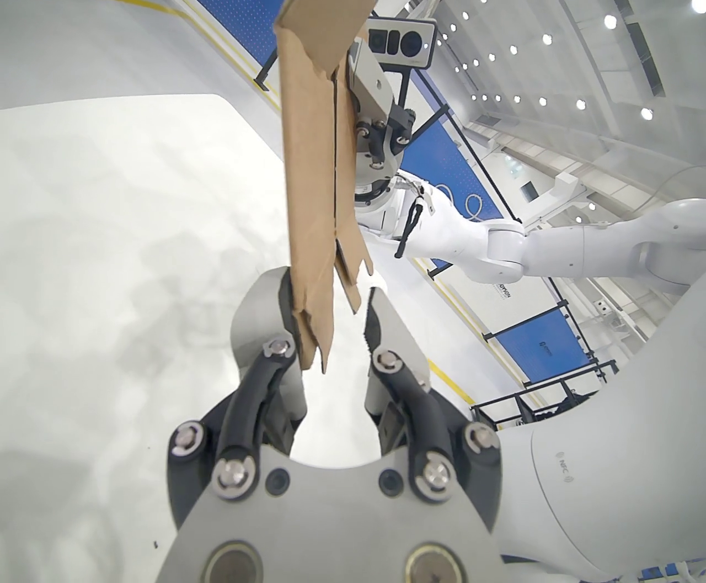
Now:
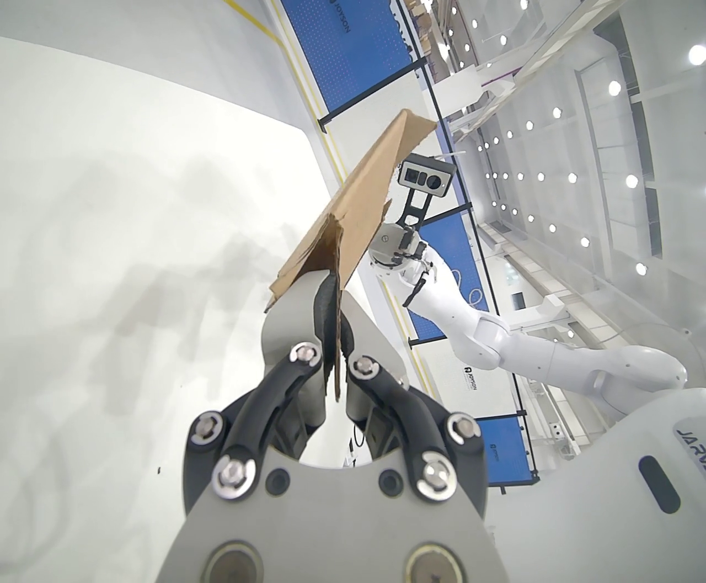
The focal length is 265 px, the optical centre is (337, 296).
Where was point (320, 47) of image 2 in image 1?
[225, 0]
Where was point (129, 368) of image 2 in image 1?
[75, 450]
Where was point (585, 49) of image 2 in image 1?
out of view
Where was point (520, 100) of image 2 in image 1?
out of view
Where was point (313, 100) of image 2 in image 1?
[241, 61]
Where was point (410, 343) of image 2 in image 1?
[430, 274]
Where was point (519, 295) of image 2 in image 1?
[528, 185]
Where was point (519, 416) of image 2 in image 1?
[561, 307]
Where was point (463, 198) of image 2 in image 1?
[437, 103]
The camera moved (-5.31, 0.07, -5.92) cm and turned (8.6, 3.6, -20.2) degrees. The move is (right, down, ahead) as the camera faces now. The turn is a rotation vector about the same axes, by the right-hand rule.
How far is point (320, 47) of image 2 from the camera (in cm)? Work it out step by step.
In image 1: (225, 0)
Lens distortion: too large to triangulate
Depth by eye ≈ 259.0 cm
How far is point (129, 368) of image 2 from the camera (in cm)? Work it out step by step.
In image 1: (75, 450)
Lens distortion: too large to triangulate
Depth by eye ≈ 19.3 cm
